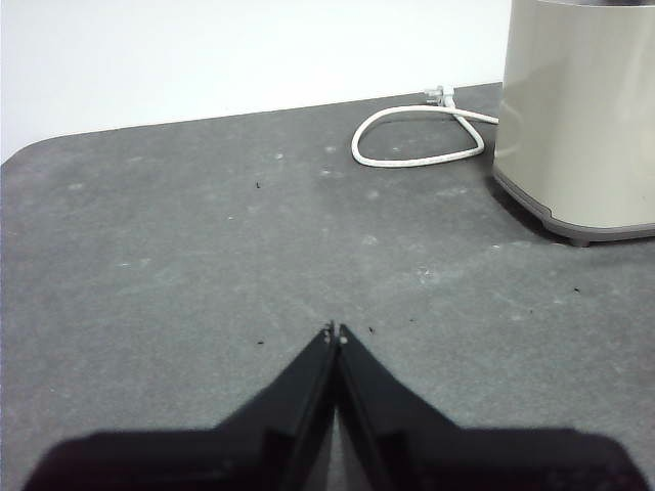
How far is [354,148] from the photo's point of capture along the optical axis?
55.7 centimetres

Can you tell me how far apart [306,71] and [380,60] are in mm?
116

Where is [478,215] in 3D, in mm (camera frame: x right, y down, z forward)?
(128, -27, 415)

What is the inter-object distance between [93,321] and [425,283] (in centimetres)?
24.0

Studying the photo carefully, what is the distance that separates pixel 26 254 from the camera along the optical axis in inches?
16.53

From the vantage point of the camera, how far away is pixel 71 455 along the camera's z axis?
5.4 cm

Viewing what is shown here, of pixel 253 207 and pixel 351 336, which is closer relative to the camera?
pixel 351 336

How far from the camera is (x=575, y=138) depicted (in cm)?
32.1

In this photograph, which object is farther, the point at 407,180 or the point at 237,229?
the point at 407,180

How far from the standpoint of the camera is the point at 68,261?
1.326 feet

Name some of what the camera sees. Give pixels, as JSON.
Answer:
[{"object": "white cord", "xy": [409, 153]}]

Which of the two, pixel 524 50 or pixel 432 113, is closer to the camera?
pixel 524 50

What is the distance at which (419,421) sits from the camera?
0.080m

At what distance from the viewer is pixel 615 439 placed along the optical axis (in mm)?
227

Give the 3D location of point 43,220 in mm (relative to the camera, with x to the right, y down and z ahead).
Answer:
(-295, -26, 473)

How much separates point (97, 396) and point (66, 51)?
54.5cm

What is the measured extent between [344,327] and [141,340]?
0.448 feet

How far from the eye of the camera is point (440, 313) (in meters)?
0.313
